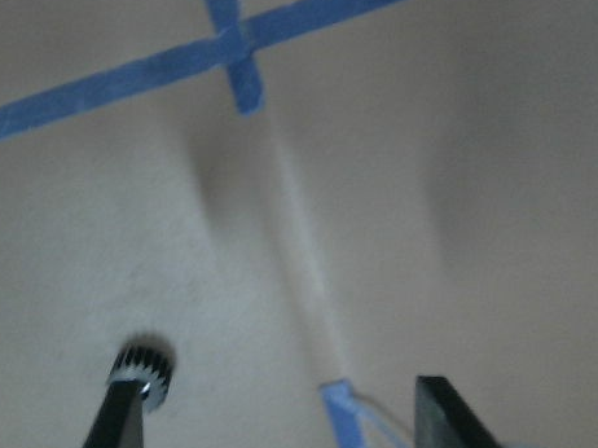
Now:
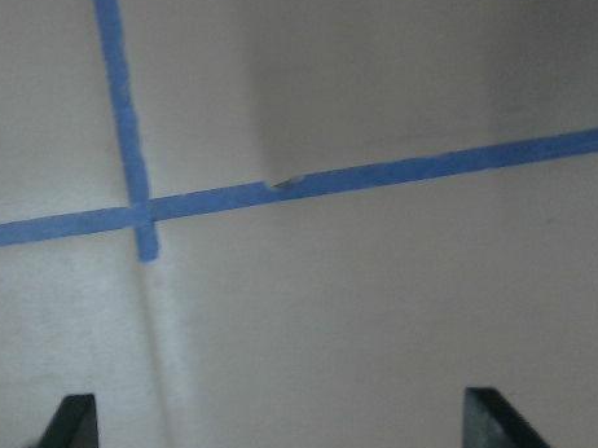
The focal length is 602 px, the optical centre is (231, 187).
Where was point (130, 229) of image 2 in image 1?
[219, 70]
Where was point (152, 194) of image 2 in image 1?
[244, 12]
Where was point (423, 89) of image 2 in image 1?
out of view
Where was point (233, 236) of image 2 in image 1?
[368, 55]
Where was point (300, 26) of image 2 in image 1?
out of view
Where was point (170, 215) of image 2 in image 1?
[273, 39]
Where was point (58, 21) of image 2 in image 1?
out of view
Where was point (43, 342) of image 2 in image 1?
[124, 247]
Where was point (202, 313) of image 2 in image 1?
[335, 175]
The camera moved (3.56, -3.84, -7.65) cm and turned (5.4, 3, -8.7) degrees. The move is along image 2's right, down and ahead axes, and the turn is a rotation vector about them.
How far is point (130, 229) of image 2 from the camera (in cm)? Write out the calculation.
Match in image 1: (219, 70)
Lens distortion: small
Corrected for the turn = (219, 70) rotated by (-5.4, -3, 8.7) degrees = (201, 125)
Disparity in y = 125 - 229 = -104 px
Pixels from centre = 125 - 187 = -62 px
Depth = (focal length * move down - pixels from centre * move ahead) / disparity = (602 * (-3.84) - (-62) * (-7.65)) / (-104) = (-2311.68 - 474.3) / (-104) = -2785.98 / (-104) = 26.8 cm
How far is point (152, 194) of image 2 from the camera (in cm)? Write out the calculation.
Match in image 1: (244, 12)
Lens distortion: small
Corrected for the turn = (244, 12) rotated by (-5.4, -3, 8.7) degrees = (234, 73)
Disparity in y = 73 - 194 = -121 px
Pixels from centre = 73 - 187 = -114 px
Depth = (focal length * move down - pixels from centre * move ahead) / disparity = (602 * (-3.84) - (-114) * (-7.65)) / (-121) = (-2311.68 - 872.1) / (-121) = -3183.78 / (-121) = 26.3 cm
